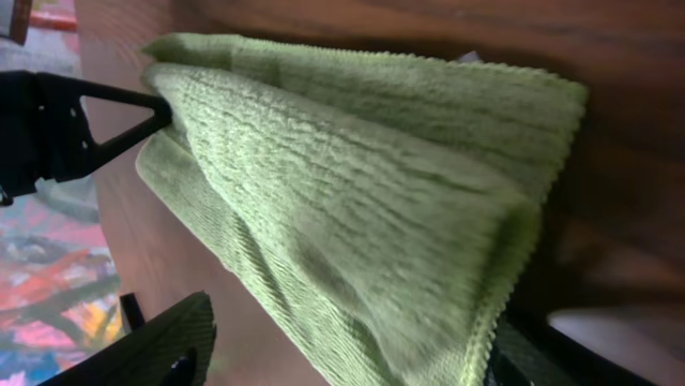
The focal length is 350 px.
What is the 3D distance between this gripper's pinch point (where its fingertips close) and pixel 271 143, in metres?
0.06

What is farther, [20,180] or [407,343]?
[20,180]

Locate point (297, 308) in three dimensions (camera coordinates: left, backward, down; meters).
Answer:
(0.018, -0.152, 0.051)

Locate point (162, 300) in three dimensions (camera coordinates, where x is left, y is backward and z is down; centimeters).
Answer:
(21.2, -41.3, 13.1)

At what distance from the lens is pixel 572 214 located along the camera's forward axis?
0.07 m

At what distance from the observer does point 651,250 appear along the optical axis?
0.216 feet

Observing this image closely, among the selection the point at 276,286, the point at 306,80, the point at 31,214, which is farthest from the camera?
the point at 31,214

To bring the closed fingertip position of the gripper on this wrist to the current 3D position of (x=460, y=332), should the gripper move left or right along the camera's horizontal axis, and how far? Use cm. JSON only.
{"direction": "right", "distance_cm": 2.7}

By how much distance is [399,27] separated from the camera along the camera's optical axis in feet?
0.33

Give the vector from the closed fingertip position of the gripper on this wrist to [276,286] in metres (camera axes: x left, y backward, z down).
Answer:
(0.029, -0.070, 0.010)

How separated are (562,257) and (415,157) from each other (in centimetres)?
4.0

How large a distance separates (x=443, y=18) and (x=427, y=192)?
0.161 ft

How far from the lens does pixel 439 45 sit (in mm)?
93

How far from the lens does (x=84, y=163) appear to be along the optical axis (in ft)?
0.73

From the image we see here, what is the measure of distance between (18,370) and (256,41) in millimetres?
1642

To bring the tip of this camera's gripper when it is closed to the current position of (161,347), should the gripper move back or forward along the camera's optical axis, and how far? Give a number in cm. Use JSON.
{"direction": "back", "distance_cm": 2.6}

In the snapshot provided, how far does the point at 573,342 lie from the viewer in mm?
65

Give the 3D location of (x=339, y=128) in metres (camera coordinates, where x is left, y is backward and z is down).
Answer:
(0.000, -0.094, -0.017)

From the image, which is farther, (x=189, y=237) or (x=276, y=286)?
(x=189, y=237)

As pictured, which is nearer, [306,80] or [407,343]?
[407,343]

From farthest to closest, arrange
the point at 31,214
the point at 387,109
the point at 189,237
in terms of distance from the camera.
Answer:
the point at 31,214
the point at 189,237
the point at 387,109

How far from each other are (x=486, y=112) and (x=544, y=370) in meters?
0.06

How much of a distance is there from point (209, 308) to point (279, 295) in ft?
0.23

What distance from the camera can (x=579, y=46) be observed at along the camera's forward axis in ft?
0.23

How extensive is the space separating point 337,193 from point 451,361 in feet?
0.16

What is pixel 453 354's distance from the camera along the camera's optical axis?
3.11 inches

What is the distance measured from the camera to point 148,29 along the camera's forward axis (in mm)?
294
